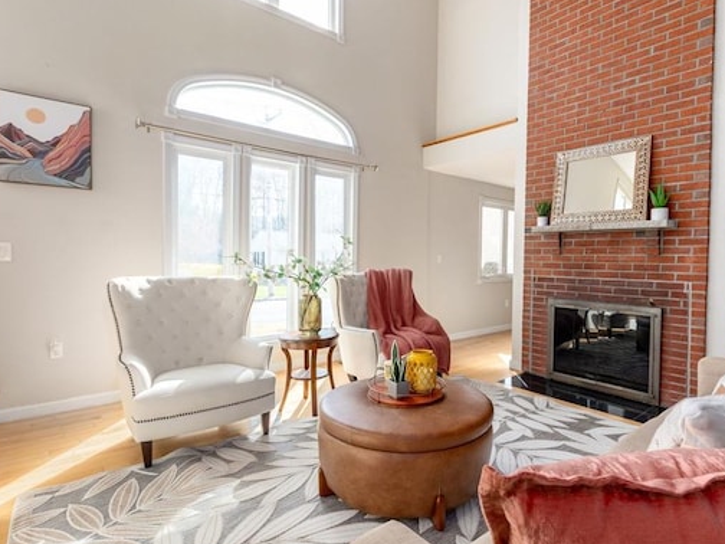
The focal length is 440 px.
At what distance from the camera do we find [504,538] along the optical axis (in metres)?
0.58

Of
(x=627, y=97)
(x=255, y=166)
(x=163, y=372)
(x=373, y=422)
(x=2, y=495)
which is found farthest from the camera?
(x=255, y=166)

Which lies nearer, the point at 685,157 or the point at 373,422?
the point at 373,422

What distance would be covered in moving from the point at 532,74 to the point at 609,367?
2.78 meters

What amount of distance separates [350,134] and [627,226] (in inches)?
113

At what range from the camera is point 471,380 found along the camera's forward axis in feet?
12.7

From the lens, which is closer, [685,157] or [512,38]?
[685,157]

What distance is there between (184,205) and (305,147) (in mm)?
1270

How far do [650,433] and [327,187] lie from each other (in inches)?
147

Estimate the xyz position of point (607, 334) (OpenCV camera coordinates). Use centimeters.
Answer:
(206, 52, 350)

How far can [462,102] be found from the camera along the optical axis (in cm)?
527

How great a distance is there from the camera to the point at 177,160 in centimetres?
375

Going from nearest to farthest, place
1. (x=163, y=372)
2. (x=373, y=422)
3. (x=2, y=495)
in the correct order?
(x=373, y=422)
(x=2, y=495)
(x=163, y=372)

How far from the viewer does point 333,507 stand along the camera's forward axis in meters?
1.96

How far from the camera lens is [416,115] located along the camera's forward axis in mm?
5316

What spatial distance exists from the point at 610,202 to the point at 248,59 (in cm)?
340

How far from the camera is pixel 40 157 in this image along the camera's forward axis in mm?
3183

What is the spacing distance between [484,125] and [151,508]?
466 cm

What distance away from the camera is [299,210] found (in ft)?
14.4

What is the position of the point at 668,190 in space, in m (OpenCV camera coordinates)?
(2.32, -0.62, 3.12)

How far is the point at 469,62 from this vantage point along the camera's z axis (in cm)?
518

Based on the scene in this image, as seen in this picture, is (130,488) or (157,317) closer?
(130,488)

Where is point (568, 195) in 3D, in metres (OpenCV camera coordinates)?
(1.82, -0.68, 3.69)
